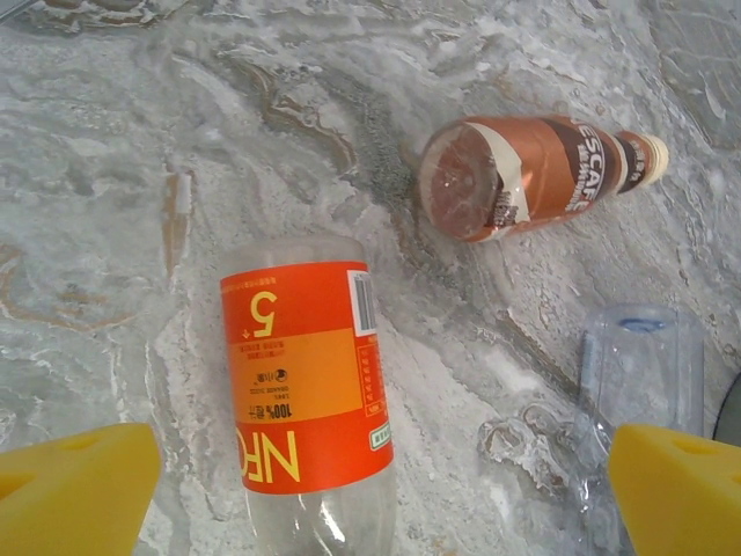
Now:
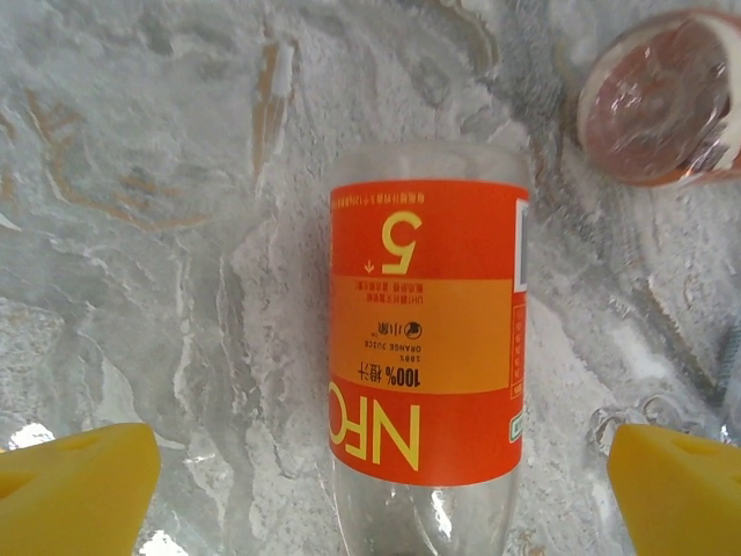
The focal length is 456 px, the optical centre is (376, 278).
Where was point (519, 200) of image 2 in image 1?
[350, 271]
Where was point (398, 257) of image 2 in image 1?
[264, 324]
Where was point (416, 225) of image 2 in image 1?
[273, 299]
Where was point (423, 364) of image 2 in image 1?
[291, 399]
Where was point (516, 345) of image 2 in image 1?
[366, 375]
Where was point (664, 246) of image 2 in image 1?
[516, 281]
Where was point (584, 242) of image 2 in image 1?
[448, 289]
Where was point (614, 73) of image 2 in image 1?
[435, 162]
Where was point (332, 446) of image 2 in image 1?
[243, 480]
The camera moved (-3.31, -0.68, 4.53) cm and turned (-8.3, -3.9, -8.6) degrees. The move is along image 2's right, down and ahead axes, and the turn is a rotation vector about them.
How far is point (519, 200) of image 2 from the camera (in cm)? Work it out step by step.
In image 1: (350, 271)
Lens distortion: small
Corrected for the turn = (350, 271) rotated by (8.3, 3.9, 8.6) degrees = (387, 203)
Parallax in x = 387 - 519 = -132 px
Pixels from centre = 387 - 376 = 11 px
Depth = (focal length · move right - pixels from centre · move ahead) / parallax = (456 · (-3.31) - 11 · 4.53) / (-132) = (-1509.36 - 49.83) / (-132) = -1559.19 / (-132) = 11.8 cm
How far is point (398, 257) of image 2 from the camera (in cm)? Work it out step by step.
In image 1: (264, 324)
Lens distortion: small
Corrected for the turn = (264, 324) rotated by (8.3, 3.9, 8.6) degrees = (296, 243)
Parallax in x = 296 - 398 = -102 px
Pixels from centre = 296 - 376 = -80 px
Depth = (focal length · move right - pixels from centre · move ahead) / parallax = (456 · (-3.31) - (-80) · 4.53) / (-102) = (-1509.36 - (-362.4)) / (-102) = -1146.96 / (-102) = 11.2 cm
